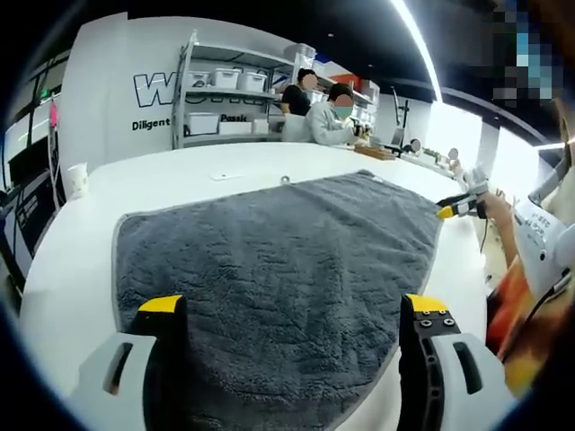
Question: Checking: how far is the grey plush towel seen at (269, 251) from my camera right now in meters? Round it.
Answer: 0.2 m

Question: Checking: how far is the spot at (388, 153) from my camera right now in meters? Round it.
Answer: 1.4 m

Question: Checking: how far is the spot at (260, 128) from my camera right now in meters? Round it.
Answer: 2.5 m

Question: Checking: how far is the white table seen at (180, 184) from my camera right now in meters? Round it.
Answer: 0.4 m

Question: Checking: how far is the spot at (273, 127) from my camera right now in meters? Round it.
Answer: 2.9 m

